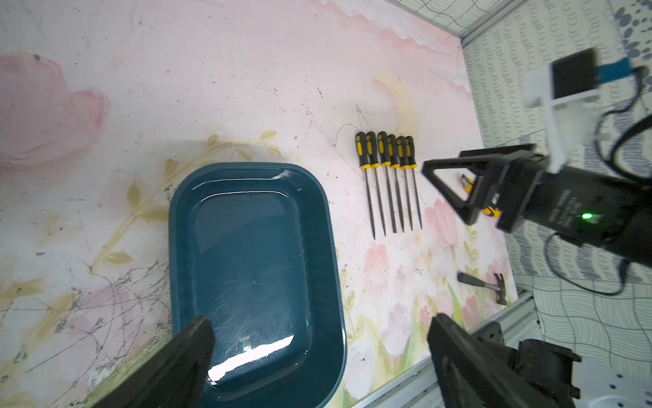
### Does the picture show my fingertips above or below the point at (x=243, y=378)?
Above.

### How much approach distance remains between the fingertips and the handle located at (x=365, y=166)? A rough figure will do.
0.32 m.

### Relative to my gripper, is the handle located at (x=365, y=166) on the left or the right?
Right.

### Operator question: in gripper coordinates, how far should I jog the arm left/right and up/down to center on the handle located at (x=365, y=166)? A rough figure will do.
0.08 m to the right, then 0.05 m down.

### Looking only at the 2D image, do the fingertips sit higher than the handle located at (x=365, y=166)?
No.

